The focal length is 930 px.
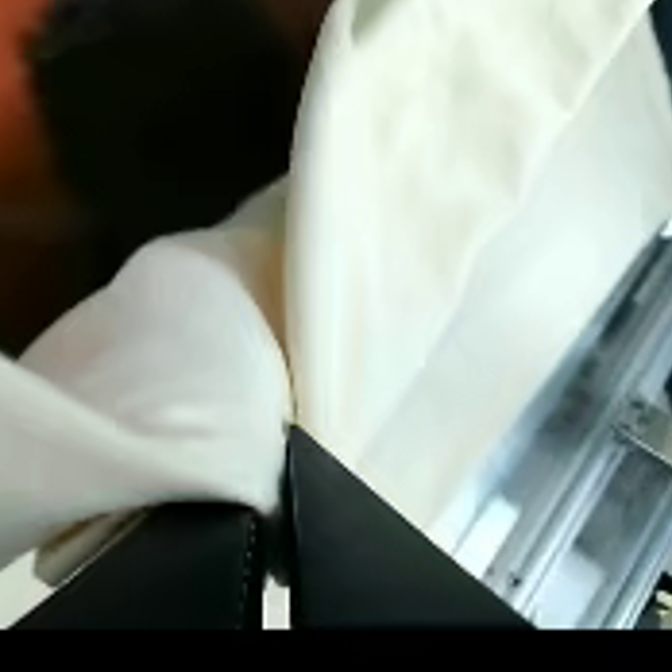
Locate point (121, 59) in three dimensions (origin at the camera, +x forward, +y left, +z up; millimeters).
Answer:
(334, 78, 102)

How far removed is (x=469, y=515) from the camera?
55.2cm

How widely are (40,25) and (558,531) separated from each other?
1.475 ft

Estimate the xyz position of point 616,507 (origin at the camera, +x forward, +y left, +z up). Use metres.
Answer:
(0.662, -0.194, -0.120)

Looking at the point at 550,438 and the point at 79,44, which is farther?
the point at 550,438

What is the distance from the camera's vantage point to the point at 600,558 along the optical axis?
25.86 inches

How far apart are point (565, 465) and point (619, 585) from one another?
121mm

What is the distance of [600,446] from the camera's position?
25.15 inches

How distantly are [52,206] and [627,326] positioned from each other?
45.3 cm

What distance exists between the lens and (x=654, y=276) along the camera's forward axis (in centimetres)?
68.0

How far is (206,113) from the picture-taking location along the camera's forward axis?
364 millimetres

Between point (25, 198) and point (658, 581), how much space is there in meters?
0.578

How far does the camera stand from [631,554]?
27.03 inches

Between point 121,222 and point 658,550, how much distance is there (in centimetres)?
52.0

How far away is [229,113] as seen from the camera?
1.220 feet

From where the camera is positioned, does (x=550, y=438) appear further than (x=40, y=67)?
Yes

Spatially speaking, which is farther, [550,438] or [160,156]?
[550,438]

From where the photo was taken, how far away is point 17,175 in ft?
1.031

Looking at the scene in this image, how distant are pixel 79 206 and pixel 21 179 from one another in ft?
0.081

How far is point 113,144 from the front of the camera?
33.9cm

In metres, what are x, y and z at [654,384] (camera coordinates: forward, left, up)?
(0.664, -0.222, -0.034)
